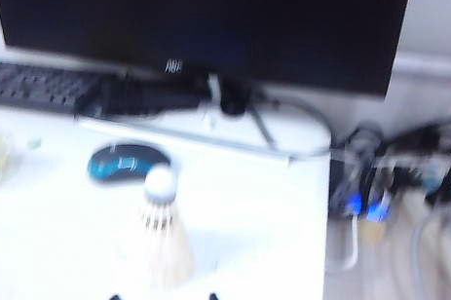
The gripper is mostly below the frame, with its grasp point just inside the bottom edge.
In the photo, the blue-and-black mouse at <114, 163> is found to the left of the gripper.
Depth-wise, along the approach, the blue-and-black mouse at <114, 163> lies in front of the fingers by 0.340 metres.
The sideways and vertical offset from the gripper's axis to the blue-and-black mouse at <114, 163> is 0.106 metres to the left and 0.214 metres down.
